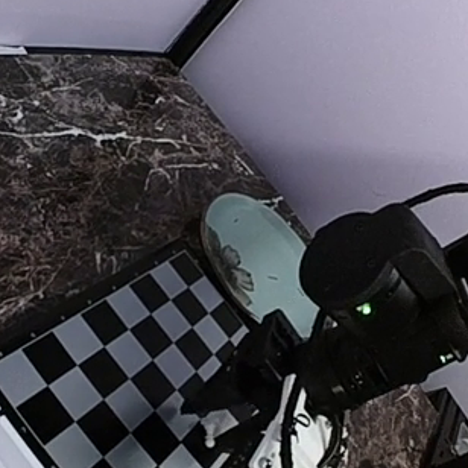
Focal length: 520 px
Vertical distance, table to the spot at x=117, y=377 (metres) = 0.016
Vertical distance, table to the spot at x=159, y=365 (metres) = 0.016
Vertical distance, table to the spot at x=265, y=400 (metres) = 0.108
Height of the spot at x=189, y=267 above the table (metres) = 0.016
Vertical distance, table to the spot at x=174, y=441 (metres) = 0.016
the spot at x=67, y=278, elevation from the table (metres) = 0.000
